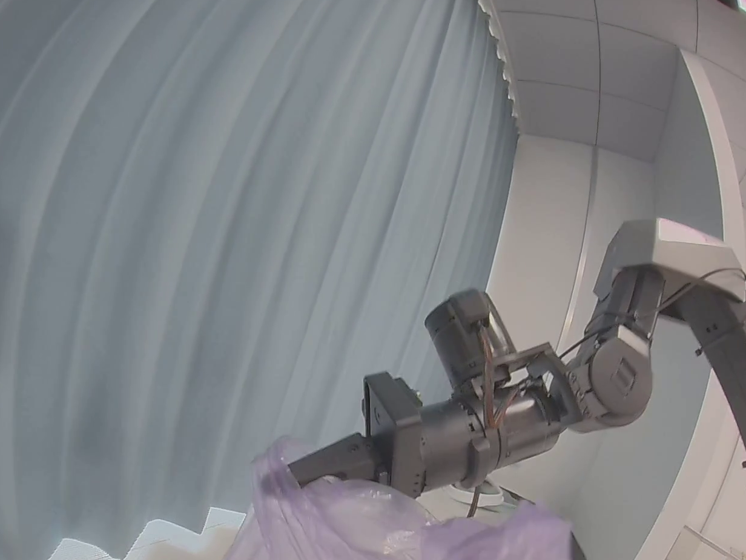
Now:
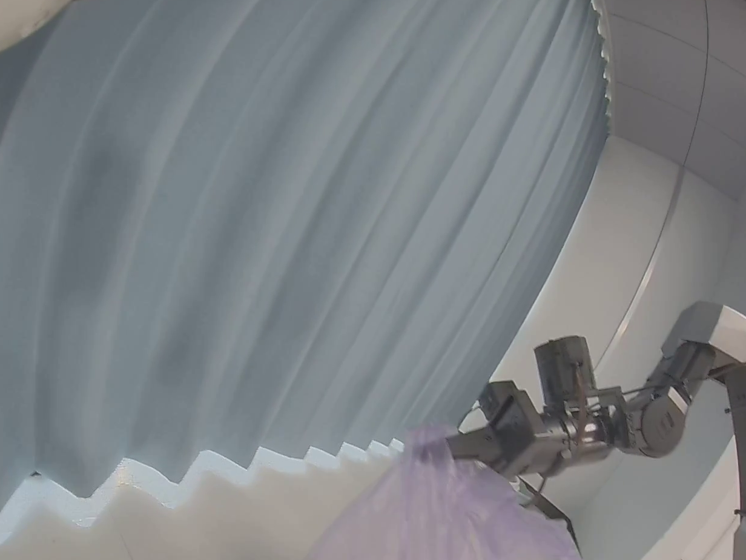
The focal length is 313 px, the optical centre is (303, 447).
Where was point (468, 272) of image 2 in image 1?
[400, 291]
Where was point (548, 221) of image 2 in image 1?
[474, 229]
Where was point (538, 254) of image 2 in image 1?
[471, 263]
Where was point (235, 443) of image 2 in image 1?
[182, 507]
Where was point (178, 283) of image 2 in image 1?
[82, 345]
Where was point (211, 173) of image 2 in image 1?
[99, 228]
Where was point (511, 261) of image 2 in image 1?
[444, 274]
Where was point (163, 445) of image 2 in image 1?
[98, 519]
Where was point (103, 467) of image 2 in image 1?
[36, 549]
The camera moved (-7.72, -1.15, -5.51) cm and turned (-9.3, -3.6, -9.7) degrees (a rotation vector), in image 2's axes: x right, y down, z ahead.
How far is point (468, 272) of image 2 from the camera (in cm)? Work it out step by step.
Same point in image 1: (400, 291)
Lens distortion: too large to triangulate
Depth by eye ≈ 89.6 cm
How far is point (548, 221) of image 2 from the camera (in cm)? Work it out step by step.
Same point in image 1: (474, 229)
Lens distortion: too large to triangulate
Depth by eye ≈ 105.7 cm
